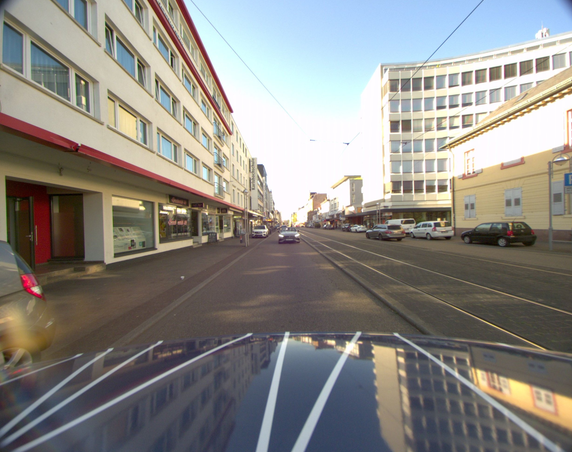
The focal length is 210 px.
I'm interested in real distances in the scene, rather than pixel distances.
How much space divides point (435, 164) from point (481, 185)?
1780cm

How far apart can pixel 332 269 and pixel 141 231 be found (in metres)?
9.52

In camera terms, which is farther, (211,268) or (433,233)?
(433,233)

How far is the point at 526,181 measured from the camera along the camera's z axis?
14.3 meters

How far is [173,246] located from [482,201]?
77.9ft

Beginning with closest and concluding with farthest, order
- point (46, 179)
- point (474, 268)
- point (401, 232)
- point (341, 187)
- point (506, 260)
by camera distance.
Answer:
point (46, 179), point (474, 268), point (506, 260), point (401, 232), point (341, 187)

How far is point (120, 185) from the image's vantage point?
8439 millimetres

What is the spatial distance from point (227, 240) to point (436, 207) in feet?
104

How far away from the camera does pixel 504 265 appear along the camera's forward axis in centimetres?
728

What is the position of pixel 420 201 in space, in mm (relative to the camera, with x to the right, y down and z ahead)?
(21128, -3745, 32956)

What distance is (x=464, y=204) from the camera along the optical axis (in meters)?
19.3

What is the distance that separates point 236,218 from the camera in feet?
107

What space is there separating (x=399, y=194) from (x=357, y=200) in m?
20.3

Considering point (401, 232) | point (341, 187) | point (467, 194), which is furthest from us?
point (341, 187)

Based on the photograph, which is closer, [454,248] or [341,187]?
[454,248]

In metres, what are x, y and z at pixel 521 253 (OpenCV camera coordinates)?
(11.82, 1.38, 10.53)

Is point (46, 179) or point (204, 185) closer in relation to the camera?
point (46, 179)

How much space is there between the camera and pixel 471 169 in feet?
61.5

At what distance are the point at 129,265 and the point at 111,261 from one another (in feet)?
2.99

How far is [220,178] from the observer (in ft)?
73.6

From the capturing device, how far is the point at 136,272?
797cm

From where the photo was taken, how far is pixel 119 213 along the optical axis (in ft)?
34.9

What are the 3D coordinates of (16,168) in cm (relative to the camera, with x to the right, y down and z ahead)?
(-661, -142, 525)
